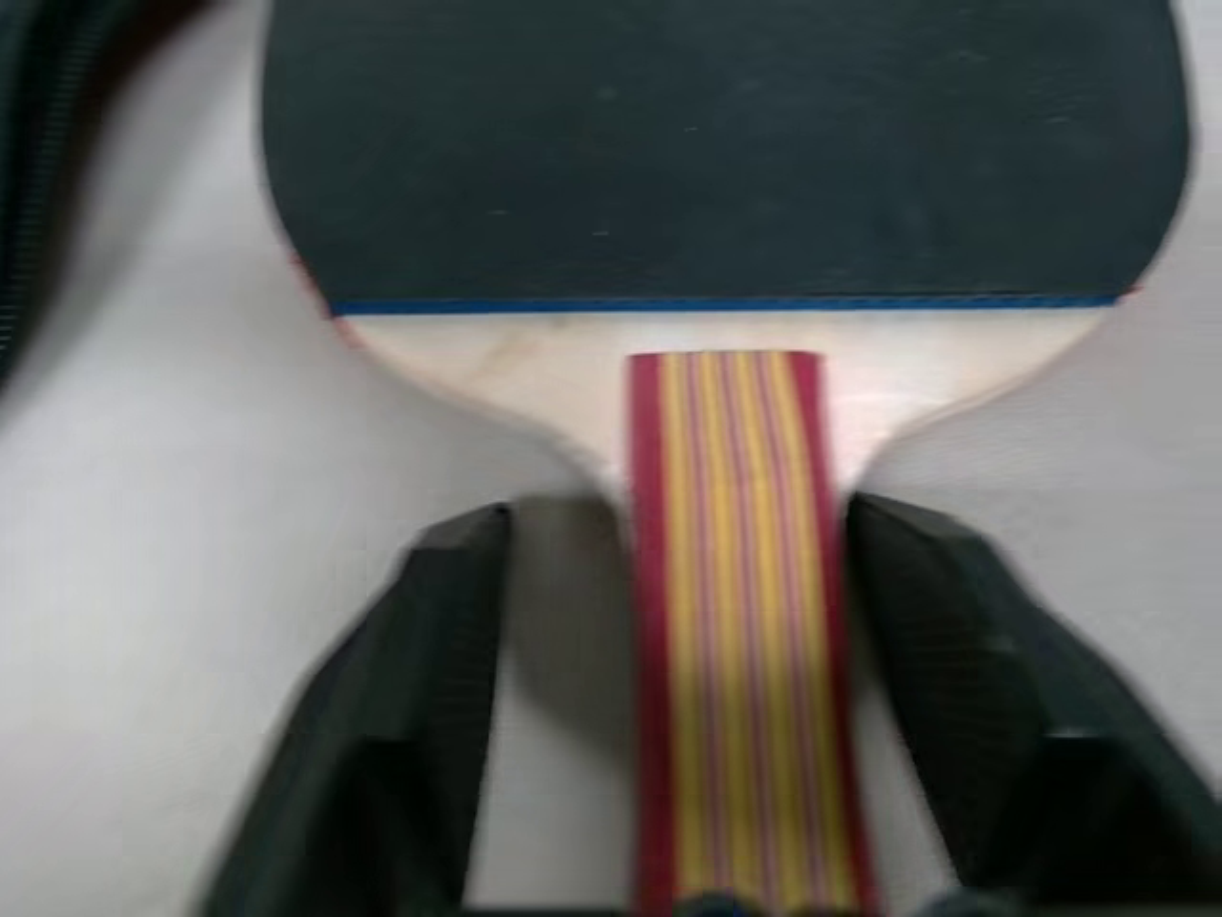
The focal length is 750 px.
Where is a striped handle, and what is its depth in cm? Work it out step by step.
Position in the image: (749, 782)
Edge pixels: (642, 634), (842, 631)
Apparent size = √((842 − 642)² + (634 − 631)²) = 200 px
Physical size ≈ 2.3 cm
Depth = focal length × physical size ÷ apparent size = 750 × 2.3 ÷ 200 = 8.6 cm
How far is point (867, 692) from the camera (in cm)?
9.2
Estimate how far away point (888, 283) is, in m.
0.11
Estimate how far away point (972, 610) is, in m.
0.07
